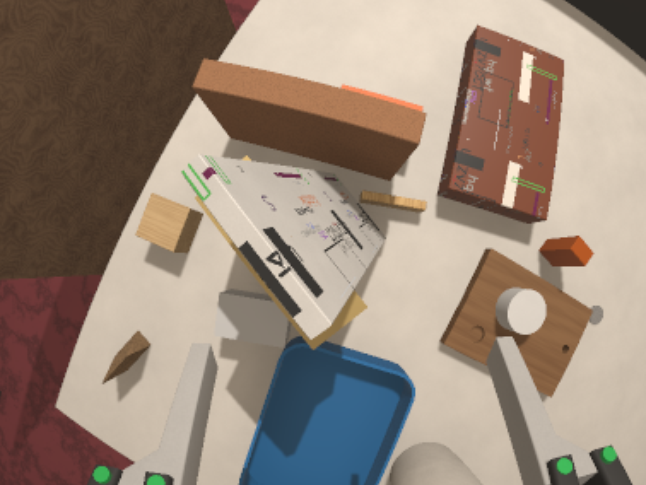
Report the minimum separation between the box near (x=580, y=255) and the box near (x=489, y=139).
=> 2.8 cm
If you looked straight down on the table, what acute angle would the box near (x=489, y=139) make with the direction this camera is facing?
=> 19°
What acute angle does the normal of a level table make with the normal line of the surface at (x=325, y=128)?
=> 90°
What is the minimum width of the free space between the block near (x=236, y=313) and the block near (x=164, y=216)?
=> 5.8 cm
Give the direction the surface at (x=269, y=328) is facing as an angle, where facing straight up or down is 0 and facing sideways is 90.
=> 0°
